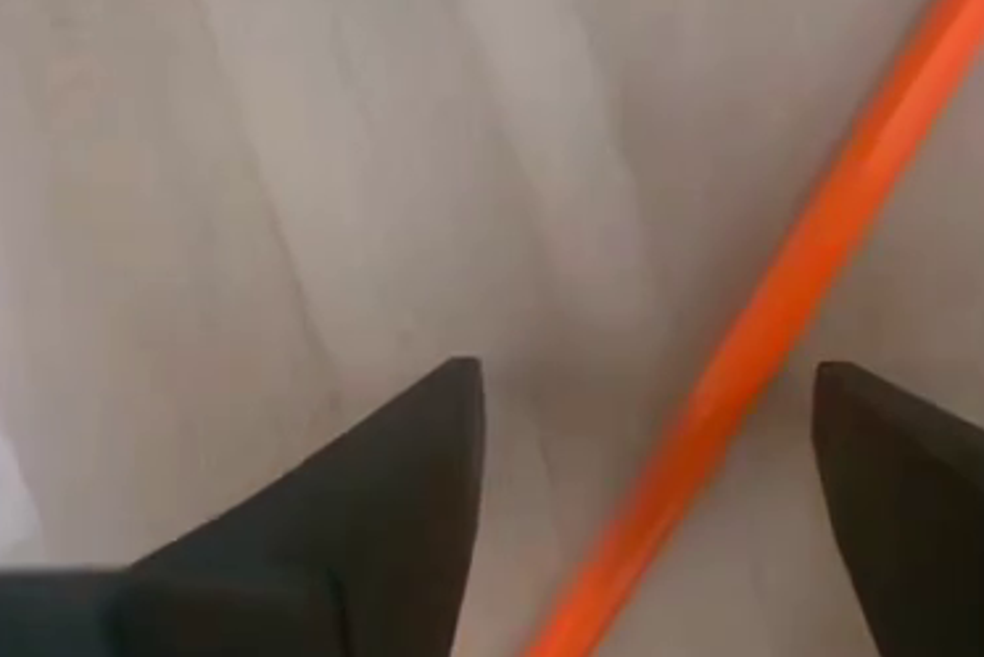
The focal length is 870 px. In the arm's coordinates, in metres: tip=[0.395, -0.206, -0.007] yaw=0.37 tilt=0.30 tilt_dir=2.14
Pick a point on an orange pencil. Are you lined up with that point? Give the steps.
Orange pencil: pixel (958, 25)
Spot straight below the gripper: (640, 418)
Offset right in the image ~ 0.036 m
Offset up in the image ~ 0.047 m
Image right, in the arm's axes = (cos(yaw), sin(yaw)) = (cos(0.37), sin(0.37)) = (0.932, 0.362)
Image up, in the arm's axes = (-sin(yaw), cos(yaw)) = (-0.362, 0.932)
Move = offset right * image right + offset up * image up = 0.036 * (0.932, 0.362) + 0.047 * (-0.362, 0.932) = (0.017, 0.057) m
New position = tip + move = (0.395, -0.206) + (0.017, 0.057) = (0.412, -0.149) m
Distance to move = sqrt(0.017**2 + 0.057**2) = 0.059 m
Lined up (within 0.02 m)? 0.059 >= 0.02, so no
